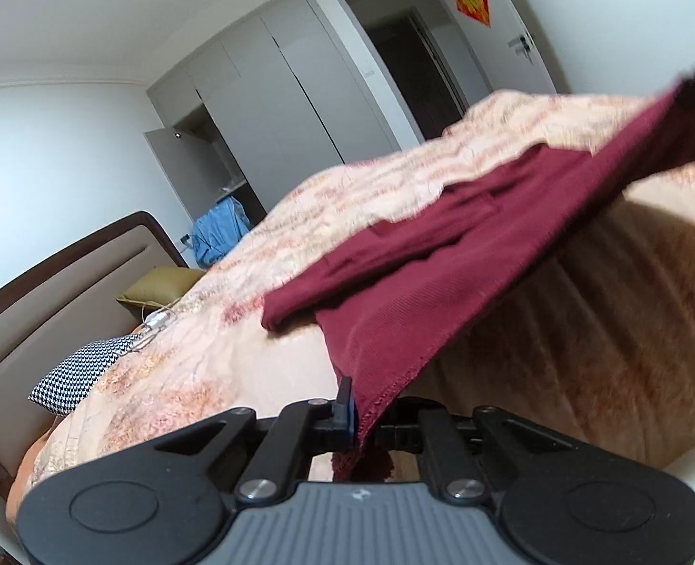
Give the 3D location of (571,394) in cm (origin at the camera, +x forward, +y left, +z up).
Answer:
(17.3, -13.4, -6.6)

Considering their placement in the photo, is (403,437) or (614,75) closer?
(403,437)

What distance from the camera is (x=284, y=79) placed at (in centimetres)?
262.5

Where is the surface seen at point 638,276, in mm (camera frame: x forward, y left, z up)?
(196, -213, 8)

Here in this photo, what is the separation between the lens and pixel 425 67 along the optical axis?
12.433 ft

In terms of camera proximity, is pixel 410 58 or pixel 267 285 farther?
pixel 410 58

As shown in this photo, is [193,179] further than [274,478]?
Yes

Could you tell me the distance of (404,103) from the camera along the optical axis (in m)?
2.705

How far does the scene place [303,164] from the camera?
2.905m

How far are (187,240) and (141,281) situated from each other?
1.052 metres

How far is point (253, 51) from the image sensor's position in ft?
8.323

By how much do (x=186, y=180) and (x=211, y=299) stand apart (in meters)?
2.494

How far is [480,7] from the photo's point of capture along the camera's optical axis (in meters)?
1.900

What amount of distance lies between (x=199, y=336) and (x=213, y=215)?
2248mm

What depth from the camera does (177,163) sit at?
9.248ft

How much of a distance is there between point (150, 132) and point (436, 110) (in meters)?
3.284

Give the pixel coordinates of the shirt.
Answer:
(454,266)

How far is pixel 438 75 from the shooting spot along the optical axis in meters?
3.808
